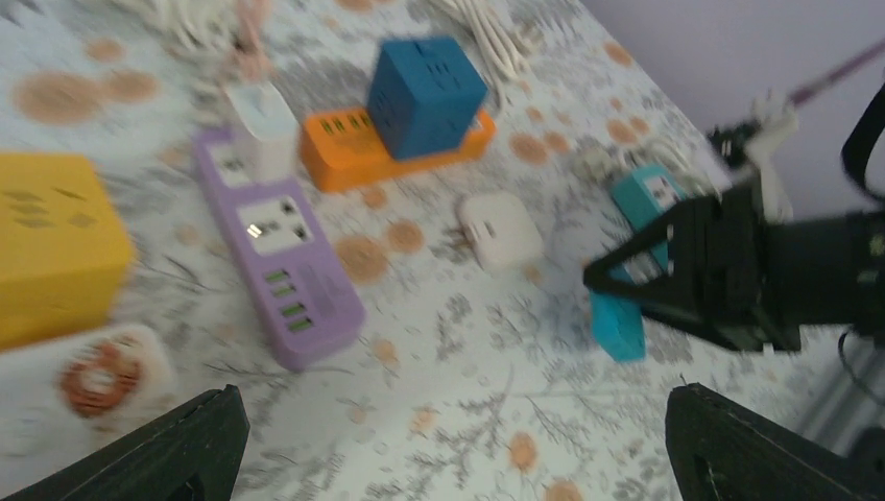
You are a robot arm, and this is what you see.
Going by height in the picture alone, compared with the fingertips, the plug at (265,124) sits higher.
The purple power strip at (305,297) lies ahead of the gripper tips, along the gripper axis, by 0.143m.
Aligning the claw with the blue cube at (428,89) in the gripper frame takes 0.015m to the left and 0.043m up.
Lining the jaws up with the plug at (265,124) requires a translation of 0.103m to the left and 0.029m up.
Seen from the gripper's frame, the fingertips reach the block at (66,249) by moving 0.144m to the left, 0.001m up and 0.078m forward.
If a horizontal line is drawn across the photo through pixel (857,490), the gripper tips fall above it.
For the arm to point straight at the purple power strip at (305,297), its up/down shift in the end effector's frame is 0.059m down.
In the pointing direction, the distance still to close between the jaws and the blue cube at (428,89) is 0.229m.
